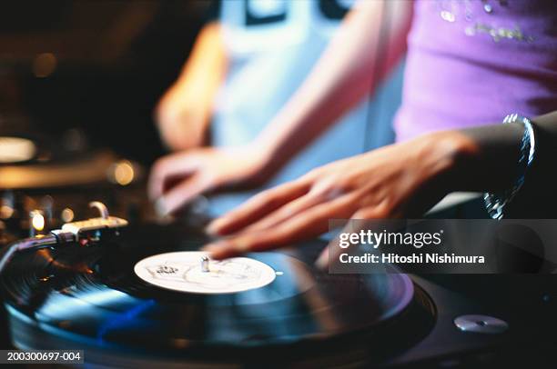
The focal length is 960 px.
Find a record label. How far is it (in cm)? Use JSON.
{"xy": [199, 276], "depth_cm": 67.0}
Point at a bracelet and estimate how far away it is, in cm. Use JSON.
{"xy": [522, 167], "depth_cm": 64.5}
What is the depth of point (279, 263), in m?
0.707
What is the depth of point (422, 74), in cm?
76.3
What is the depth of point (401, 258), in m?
0.680
